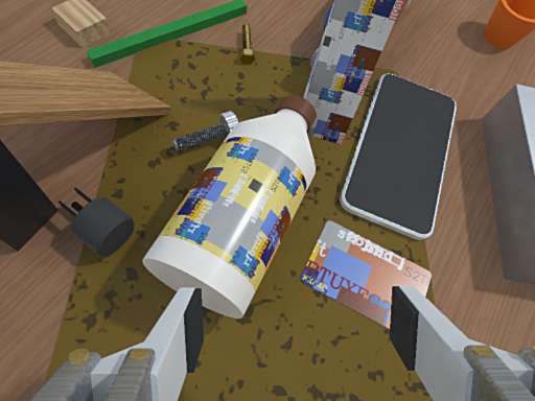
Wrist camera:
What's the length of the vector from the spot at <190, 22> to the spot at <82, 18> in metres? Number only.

0.09

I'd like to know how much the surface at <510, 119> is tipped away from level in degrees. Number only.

90

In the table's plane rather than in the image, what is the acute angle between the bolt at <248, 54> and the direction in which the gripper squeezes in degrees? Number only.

87

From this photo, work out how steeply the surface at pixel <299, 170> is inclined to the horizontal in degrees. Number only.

46

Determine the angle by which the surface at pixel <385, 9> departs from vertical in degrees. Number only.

15

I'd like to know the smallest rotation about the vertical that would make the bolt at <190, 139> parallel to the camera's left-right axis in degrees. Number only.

27

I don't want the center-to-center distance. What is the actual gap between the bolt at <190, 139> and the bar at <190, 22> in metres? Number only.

0.10

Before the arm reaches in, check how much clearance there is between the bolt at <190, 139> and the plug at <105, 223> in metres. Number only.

0.06

